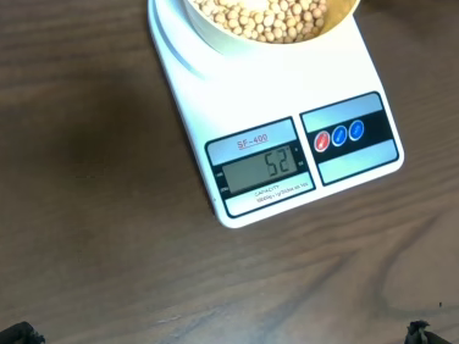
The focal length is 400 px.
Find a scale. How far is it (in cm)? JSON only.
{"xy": [286, 110], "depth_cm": 28.2}
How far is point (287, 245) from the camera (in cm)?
29.0
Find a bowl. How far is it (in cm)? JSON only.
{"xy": [231, 45], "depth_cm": 23.6}
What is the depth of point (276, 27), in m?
0.258
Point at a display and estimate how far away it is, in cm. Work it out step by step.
Position in the image: (264, 167)
Endpoints: (227, 180), (293, 157)
Apparent size = √((293 - 227)² + (180 - 157)²) = 70 px
Actual size ≈ 5.1 cm
Depth = focal length × actual size / apparent size = 400 × 5.1 / 70 = 29.1 cm
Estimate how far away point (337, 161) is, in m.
0.288
